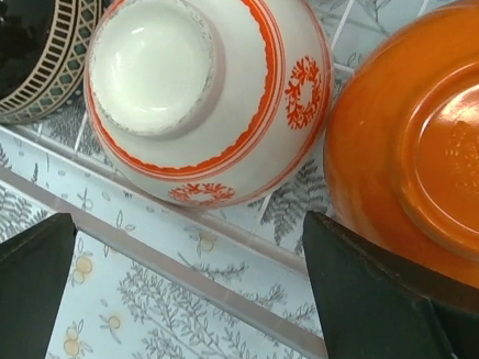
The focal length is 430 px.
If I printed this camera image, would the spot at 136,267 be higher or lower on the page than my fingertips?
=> Lower
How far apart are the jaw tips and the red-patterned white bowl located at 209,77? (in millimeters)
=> About 50 millimeters
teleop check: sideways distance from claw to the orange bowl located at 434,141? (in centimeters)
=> Right by 6.9 centimeters
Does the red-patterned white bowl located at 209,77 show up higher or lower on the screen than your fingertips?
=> Higher
